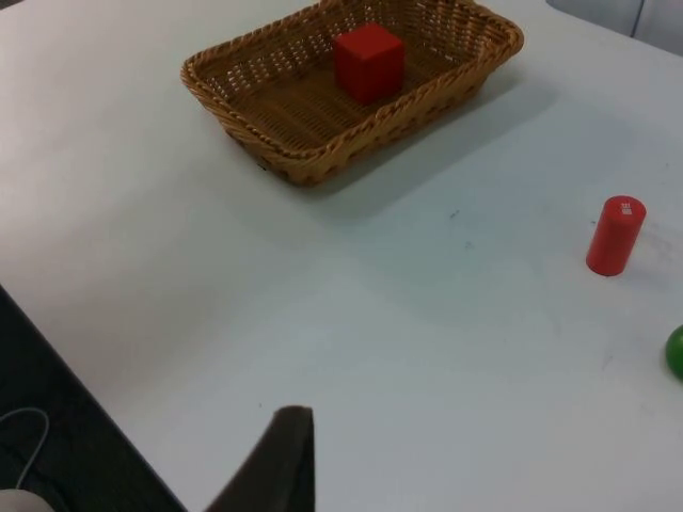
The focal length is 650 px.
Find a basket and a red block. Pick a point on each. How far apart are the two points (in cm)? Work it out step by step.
Basket: pixel (267, 80), depth ≈ 65.5 cm
Red block: pixel (368, 52), depth ≈ 60.2 cm
Offset in the image plane ≈ 10.0 cm
Depth offset = 65.5 − 60.2 = 5.3 cm
Total distance = √(offset in the image plane² + depth offset²) = √(10.0² + 5.3²) = 11.3 cm
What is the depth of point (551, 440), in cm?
41.8
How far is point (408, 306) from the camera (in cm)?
49.4
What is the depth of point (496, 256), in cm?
52.4
